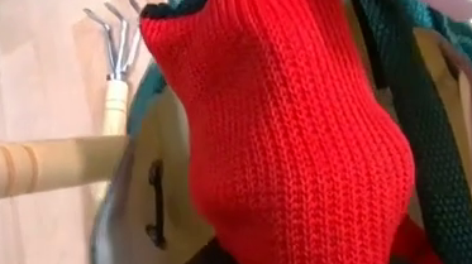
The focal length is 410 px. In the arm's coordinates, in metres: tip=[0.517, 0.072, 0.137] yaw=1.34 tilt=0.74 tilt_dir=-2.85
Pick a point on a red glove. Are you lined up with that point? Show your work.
Red glove: at (286, 132)
Going straight down, the gripper lands at: (296, 239)
Gap right in the picture ≈ 0.013 m, ignoring height (the point only appears left of the landing spot because of the viewpoint)
Gap up in the picture ≈ 0.014 m
Picture right, in the arm's axes = (cos(yaw), sin(yaw)) = (cos(1.34), sin(1.34)) = (0.229, 0.973)
Picture up, in the arm's axes = (-sin(yaw), cos(yaw)) = (-0.973, 0.229)
Move = gap right × picture right + gap up × picture up = 0.013 × (0.229, 0.973) + 0.014 × (-0.973, 0.229) = (-0.011, 0.016) m
New position = tip + move = (0.517, 0.072) + (-0.011, 0.016) = (0.506, 0.088) m
Distance to move = √((-0.011)² + 0.016²) = 0.019 m
Lined up (within 0.02 m)? 0.019 < 0.02, so yes
